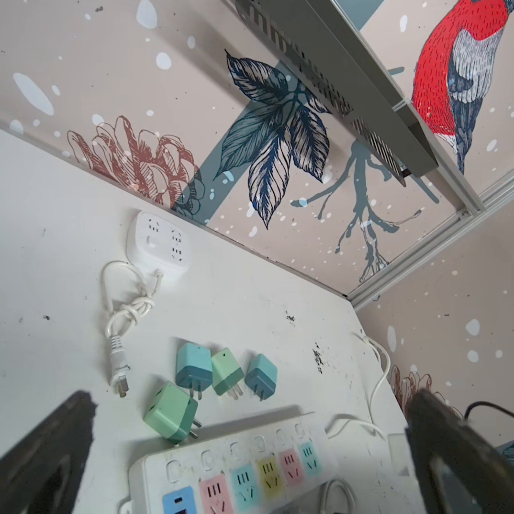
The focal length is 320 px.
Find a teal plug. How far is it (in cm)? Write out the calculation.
Position in the image: (195, 358)
Edge pixels: (176, 369), (212, 372)
Span in the image = √((212 - 176)² + (372 - 369)²) = 36 px
Real span ≈ 4.5 cm
Distance from the camera = focal length · real span / span in the image = 320 · 4.5 / 36 = 40.0 cm
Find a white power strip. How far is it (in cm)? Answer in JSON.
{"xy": [246, 472], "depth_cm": 35.5}
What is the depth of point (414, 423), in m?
0.090
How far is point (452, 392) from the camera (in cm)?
74.4
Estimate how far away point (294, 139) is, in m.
0.643
